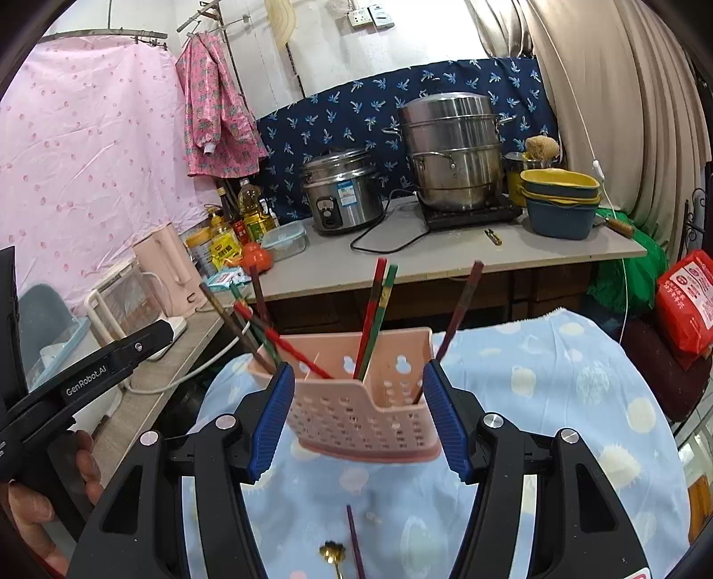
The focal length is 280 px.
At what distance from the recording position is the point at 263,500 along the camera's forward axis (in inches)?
10.36

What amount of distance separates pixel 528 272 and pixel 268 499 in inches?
30.07

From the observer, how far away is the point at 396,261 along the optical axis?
639 millimetres

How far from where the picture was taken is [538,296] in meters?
0.667

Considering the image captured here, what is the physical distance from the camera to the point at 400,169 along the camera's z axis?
1.014 m

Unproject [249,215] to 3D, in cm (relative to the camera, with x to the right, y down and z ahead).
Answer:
(-40.4, -31.3, 93.8)

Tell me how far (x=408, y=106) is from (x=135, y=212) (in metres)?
0.910

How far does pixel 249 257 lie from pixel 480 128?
2.416 ft

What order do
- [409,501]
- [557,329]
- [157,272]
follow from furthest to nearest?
[157,272] > [557,329] > [409,501]

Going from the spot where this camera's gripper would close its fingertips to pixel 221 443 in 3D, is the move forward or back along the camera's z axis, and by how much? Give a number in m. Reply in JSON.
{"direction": "back", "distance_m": 0.066}

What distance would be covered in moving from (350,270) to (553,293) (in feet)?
1.912

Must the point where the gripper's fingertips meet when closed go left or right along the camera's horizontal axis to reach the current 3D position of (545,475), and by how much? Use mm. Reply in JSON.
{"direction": "right", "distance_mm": 56}

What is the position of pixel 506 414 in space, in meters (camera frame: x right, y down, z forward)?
(0.179, 0.140, 0.279)

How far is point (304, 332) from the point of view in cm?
88.0

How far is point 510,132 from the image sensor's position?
0.757 metres

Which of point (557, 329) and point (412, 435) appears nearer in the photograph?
point (412, 435)

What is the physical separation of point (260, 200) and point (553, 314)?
98.5 cm

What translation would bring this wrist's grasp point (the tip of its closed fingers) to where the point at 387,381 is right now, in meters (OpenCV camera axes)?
(0.031, 0.053, 0.163)

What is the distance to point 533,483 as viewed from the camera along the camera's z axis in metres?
0.196

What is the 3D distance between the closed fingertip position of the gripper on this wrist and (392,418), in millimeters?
135

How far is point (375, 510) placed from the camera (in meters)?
0.233

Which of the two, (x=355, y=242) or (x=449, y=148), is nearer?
(x=449, y=148)

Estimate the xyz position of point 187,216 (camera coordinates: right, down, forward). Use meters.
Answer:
(-0.694, -0.336, 0.929)

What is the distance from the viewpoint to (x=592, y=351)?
0.276 metres

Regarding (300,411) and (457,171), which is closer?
(300,411)

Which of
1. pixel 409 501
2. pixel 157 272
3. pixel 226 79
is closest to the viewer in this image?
pixel 409 501

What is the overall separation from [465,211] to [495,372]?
0.513 m
